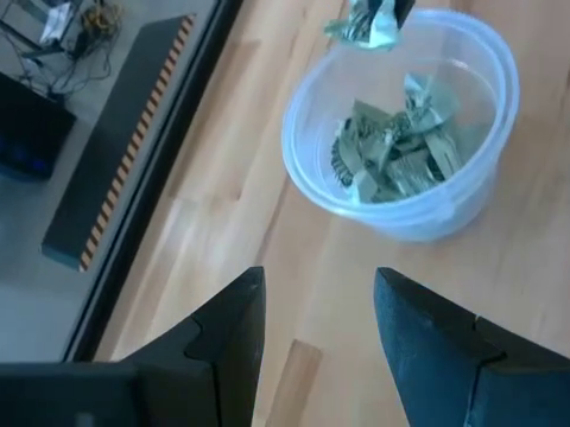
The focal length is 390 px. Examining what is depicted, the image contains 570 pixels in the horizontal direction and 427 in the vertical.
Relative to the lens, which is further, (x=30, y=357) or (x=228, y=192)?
(x=30, y=357)

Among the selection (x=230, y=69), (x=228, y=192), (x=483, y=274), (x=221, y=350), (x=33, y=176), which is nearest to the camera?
(x=221, y=350)

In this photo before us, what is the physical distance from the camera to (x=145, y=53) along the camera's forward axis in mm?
2179

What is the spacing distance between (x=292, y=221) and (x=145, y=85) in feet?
6.723

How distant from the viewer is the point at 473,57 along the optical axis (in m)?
0.171

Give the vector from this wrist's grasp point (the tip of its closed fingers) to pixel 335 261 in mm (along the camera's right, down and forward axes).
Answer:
(23, 11, 143)

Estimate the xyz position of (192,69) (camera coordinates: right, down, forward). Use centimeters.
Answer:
(-9.2, -14.4, 38.3)

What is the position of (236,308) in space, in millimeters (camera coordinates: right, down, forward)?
(-10, 19, 78)

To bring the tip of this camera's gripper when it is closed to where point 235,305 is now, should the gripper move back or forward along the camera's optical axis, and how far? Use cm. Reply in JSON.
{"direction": "back", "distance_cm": 3.0}

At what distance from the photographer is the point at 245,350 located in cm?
7.7

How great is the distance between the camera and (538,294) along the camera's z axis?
19.0 centimetres

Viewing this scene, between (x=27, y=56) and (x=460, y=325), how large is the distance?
3.433m

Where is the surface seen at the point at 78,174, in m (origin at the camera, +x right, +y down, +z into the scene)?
(-1.126, -0.211, 2.094)

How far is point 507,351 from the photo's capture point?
0.199 feet

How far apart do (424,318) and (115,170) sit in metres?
2.062

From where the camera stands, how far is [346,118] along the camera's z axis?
0.214 meters

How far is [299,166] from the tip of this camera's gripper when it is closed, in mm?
90

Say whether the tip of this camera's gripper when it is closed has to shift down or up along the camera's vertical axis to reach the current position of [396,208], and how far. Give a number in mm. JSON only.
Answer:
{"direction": "up", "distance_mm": 22}

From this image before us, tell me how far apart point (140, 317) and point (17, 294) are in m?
2.162

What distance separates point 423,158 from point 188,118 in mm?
258

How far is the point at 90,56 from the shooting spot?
100.04 inches

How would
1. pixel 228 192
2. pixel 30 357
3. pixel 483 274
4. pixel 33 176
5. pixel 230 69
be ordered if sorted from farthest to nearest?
pixel 33 176 > pixel 30 357 > pixel 230 69 > pixel 228 192 > pixel 483 274

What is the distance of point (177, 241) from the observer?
333 millimetres

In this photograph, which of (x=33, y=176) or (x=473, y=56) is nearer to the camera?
(x=473, y=56)

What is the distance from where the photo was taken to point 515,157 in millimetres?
218

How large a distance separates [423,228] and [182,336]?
16.0 cm
